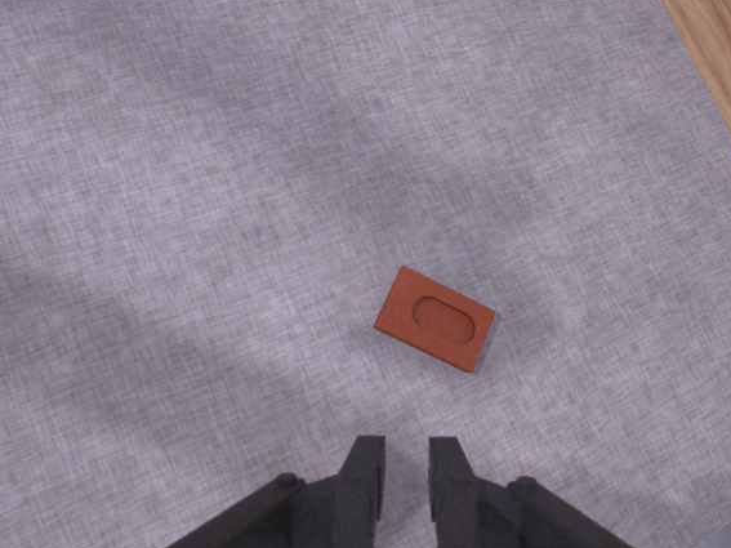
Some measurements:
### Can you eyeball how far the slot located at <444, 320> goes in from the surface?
about 0.5 centimeters

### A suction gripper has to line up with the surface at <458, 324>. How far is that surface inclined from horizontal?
about 0°

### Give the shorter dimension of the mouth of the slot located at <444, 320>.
about 2.0 centimeters

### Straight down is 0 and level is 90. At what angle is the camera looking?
about 15°

